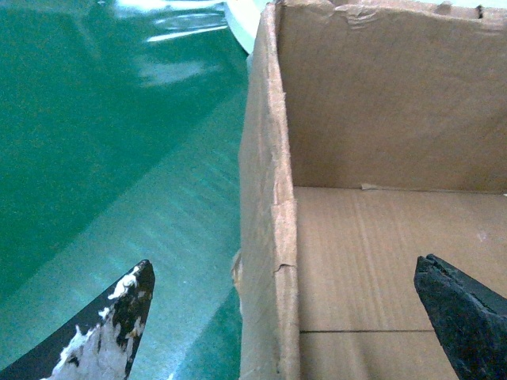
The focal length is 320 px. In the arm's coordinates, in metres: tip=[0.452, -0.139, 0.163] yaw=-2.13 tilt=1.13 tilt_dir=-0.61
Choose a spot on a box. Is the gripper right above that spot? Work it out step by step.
Box: at (374, 152)
Where the gripper would land: (289, 269)
Gap right in the picture ≈ 0.115 m
Gap up in the picture ≈ 0.167 m
Picture right, in the arm's axes = (cos(yaw), sin(yaw)) = (cos(-2.13), sin(-2.13)) = (-0.531, -0.848)
Picture up, in the arm's axes = (-sin(yaw), cos(yaw)) = (0.848, -0.531)
Move = gap right · picture right + gap up · picture up = 0.115 · (-0.531, -0.848) + 0.167 · (0.848, -0.531) = (0.081, -0.186) m
Target = tip + move = (0.452, -0.139) + (0.081, -0.186) = (0.533, -0.325) m
Distance to move = √(0.081² + (-0.186)²) = 0.203 m
Lined up (within 0.02 m)? 0.203 ≥ 0.02, so no
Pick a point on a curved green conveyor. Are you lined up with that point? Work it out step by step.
Curved green conveyor: at (123, 91)
Where the gripper would land: (289, 269)
Gap right in the picture ≈ -0.165 m
Gap up in the picture ≈ 0.314 m
Picture right, in the arm's axes = (cos(yaw), sin(yaw)) = (cos(-2.13), sin(-2.13)) = (-0.531, -0.848)
Picture up, in the arm's axes = (-sin(yaw), cos(yaw)) = (0.848, -0.531)
Move = gap right · picture right + gap up · picture up = -0.165 · (-0.531, -0.848) + 0.314 · (0.848, -0.531) = (0.354, -0.027) m
Target = tip + move = (0.452, -0.139) + (0.354, -0.027) = (0.806, -0.166) m
Distance to move = √(0.354² + (-0.027)²) = 0.355 m
Lined up (within 0.02 m)? 0.355 ≥ 0.02, so no
